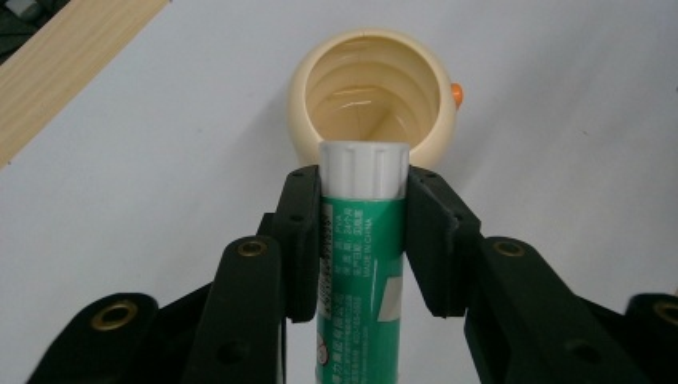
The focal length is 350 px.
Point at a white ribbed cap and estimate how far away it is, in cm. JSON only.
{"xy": [363, 168], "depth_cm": 9.2}
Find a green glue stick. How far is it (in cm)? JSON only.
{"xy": [357, 240], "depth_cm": 9.1}
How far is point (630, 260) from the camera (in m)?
0.277
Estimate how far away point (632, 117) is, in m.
0.301
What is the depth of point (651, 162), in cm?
29.3
